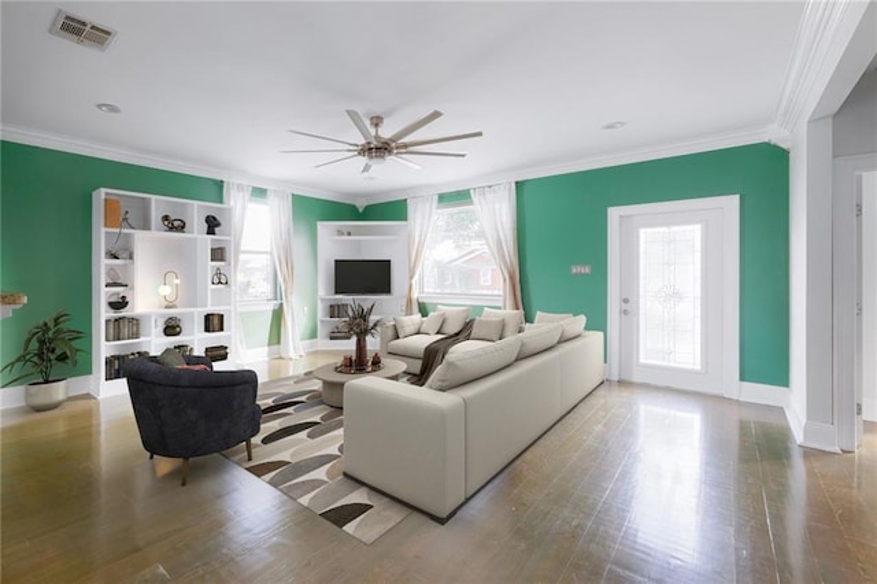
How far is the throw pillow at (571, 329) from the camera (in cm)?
434.0
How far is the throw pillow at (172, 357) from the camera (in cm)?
313.1
